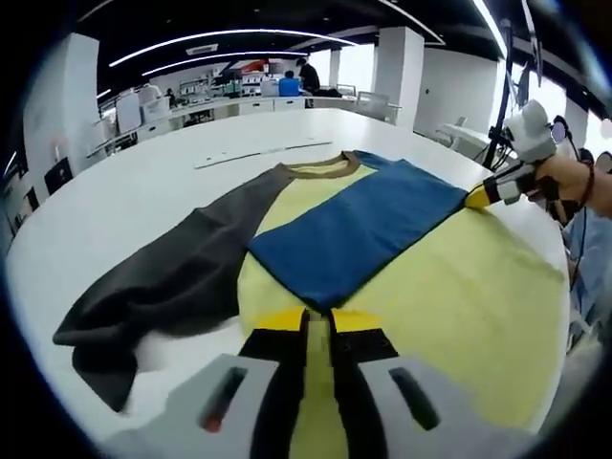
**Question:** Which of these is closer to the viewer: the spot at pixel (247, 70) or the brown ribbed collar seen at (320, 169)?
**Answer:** The brown ribbed collar seen at (320, 169).

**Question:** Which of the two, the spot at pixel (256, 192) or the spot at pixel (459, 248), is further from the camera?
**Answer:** The spot at pixel (256, 192).

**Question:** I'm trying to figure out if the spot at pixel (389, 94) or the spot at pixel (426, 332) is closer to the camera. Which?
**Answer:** The spot at pixel (426, 332).

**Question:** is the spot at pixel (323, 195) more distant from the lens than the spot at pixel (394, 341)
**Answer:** Yes.

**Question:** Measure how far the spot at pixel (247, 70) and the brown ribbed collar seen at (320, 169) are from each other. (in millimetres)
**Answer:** About 7026 mm.

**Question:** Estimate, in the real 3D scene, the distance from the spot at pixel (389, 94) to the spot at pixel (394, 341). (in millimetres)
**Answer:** About 4675 mm.

